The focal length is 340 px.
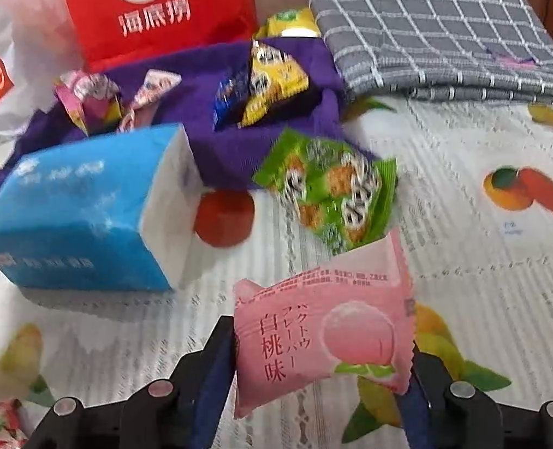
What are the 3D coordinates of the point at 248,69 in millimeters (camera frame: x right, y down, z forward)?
(-27, -133, 267)

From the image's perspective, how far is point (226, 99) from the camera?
0.869 ft

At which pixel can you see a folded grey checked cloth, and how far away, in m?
(436, 32), 0.318 m

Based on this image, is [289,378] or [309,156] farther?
[309,156]

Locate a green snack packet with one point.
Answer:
(332,190)

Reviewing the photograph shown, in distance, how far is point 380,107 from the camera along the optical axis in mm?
281

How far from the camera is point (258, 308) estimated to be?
10.2 cm

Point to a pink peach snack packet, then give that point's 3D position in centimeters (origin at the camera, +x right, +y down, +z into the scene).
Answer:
(321, 337), at (1.2, 3.1, 8.7)

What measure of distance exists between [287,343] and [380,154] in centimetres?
18.9

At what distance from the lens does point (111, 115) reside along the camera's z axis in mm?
295

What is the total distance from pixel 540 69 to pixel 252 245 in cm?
40.0

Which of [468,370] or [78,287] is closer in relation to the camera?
[468,370]

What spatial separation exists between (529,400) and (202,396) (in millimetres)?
153

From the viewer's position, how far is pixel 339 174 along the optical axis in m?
0.18

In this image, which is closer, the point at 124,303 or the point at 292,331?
the point at 292,331

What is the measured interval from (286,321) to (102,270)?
0.13 m

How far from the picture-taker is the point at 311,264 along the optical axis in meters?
0.19

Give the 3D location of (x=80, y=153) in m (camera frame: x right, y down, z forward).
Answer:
(-0.130, -0.048, 0.192)

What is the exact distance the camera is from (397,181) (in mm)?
213

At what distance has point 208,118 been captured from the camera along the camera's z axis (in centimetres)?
29.9
